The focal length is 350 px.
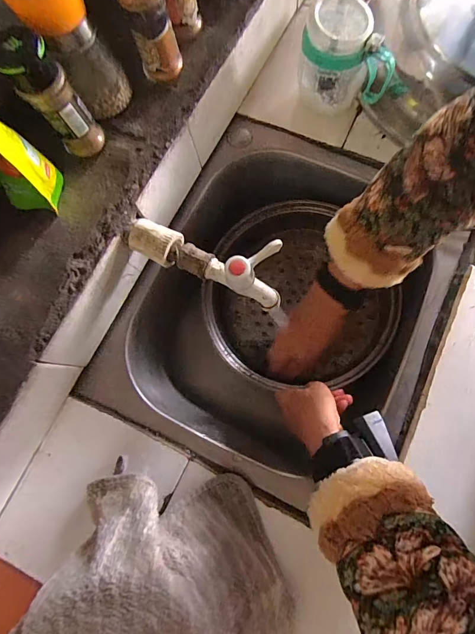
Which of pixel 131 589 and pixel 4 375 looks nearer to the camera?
pixel 131 589

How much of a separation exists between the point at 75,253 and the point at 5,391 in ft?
0.446

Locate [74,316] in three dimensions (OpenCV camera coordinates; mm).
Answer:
(-156, -2, 351)

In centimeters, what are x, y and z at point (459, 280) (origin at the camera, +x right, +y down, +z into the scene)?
(26.5, -4.5, 38.9)

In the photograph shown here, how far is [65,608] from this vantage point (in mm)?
272

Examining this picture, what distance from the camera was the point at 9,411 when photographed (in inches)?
12.98

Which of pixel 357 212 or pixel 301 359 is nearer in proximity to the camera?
pixel 357 212

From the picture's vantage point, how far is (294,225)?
21.65 inches

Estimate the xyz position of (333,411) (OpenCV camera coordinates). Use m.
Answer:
(0.102, 0.098, 0.362)

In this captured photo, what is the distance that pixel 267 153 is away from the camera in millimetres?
462

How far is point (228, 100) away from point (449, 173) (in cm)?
29.1

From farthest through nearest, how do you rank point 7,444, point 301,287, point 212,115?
point 301,287 > point 212,115 > point 7,444

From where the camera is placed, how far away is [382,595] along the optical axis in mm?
235

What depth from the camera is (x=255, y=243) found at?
21.97 inches

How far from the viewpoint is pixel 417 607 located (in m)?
0.222

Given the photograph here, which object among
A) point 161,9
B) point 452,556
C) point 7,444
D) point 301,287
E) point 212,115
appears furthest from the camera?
point 301,287

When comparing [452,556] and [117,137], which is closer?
[452,556]

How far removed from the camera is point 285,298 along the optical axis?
21.51 inches

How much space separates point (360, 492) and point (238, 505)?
0.146m

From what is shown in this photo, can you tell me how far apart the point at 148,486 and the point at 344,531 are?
0.175 meters

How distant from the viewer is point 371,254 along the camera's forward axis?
1.096 ft

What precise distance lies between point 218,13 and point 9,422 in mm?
480

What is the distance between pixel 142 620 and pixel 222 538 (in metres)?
0.086
